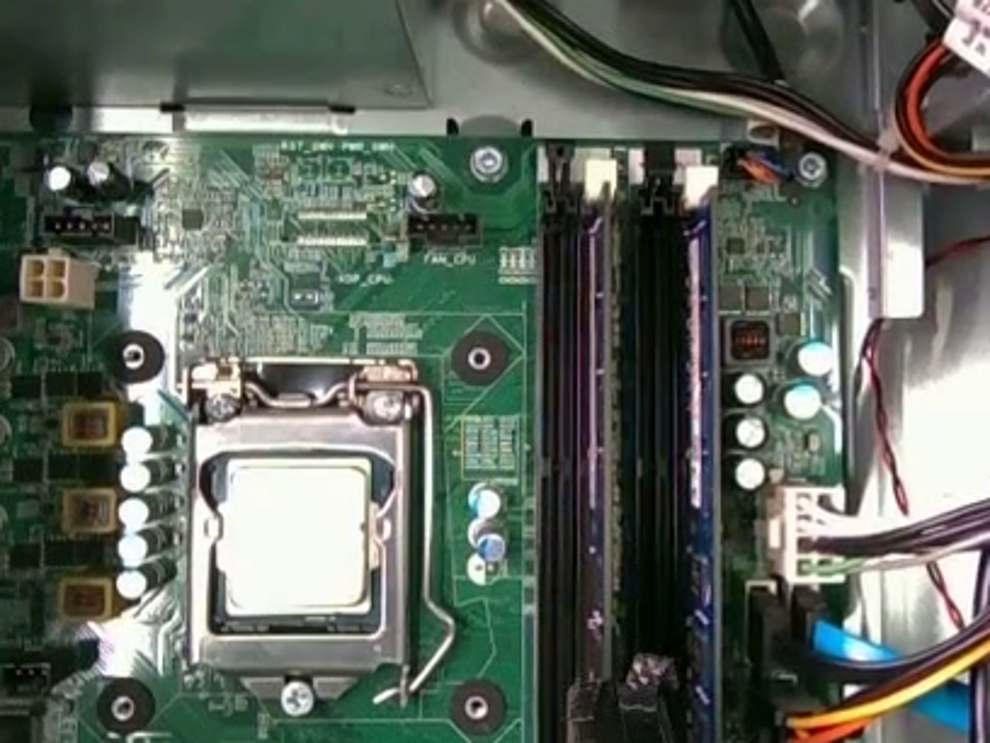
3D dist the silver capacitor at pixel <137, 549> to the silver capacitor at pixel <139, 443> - 2.2 cm
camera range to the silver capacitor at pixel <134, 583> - 19.8 cm
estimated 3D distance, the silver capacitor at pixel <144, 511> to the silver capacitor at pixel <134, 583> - 1.5 cm
